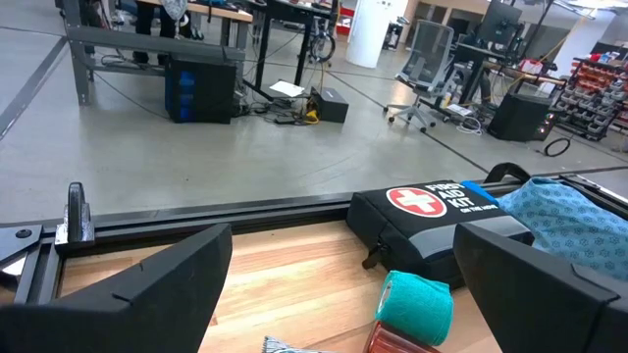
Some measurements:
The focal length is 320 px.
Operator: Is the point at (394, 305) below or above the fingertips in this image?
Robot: below
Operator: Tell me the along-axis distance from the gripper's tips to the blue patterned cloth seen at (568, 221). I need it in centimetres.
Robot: approx. 27.8 cm
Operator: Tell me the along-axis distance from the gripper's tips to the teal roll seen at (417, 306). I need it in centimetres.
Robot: approx. 10.6 cm
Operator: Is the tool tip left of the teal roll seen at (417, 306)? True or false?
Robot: true
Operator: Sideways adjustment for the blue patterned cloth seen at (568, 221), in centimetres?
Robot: right 32.3 cm
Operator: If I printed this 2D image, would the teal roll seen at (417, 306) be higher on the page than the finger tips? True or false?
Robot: false
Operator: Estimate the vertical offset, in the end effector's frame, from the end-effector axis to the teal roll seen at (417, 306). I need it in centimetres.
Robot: down 12.5 cm
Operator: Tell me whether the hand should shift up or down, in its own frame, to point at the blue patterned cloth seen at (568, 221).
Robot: down
